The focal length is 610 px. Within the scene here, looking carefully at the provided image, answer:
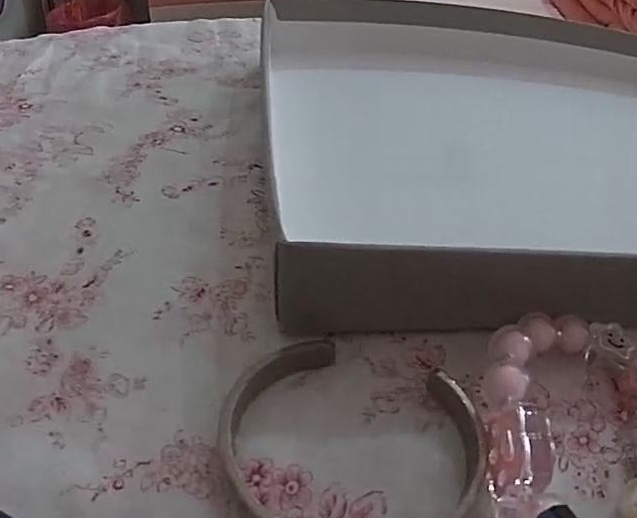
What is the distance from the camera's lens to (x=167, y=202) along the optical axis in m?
0.226

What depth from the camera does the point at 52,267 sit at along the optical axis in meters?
0.198

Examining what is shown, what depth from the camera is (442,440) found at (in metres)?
0.156

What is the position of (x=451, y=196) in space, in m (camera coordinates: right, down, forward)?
(0.052, -0.025, 0.235)

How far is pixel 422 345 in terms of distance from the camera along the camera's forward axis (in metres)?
0.180

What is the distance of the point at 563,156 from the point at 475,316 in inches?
5.12

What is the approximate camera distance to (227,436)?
145 millimetres

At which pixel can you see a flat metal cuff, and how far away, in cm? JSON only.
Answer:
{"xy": [466, 436], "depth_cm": 15.3}

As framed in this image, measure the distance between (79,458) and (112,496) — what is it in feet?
0.049

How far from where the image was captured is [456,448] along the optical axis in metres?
0.154

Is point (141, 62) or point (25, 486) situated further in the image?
point (141, 62)

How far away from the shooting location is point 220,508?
13.8cm

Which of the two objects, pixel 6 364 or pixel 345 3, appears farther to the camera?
pixel 345 3

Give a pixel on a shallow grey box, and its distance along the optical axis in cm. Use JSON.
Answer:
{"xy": [580, 297], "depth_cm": 17.4}

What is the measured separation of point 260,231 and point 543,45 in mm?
228

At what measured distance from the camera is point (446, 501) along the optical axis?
0.142 m

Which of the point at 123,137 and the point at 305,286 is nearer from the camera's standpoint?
the point at 305,286

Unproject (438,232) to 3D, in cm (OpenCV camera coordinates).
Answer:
(4.3, -1.0, 21.8)

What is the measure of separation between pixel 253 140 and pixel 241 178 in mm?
29

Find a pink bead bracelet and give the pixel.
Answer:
(511,376)
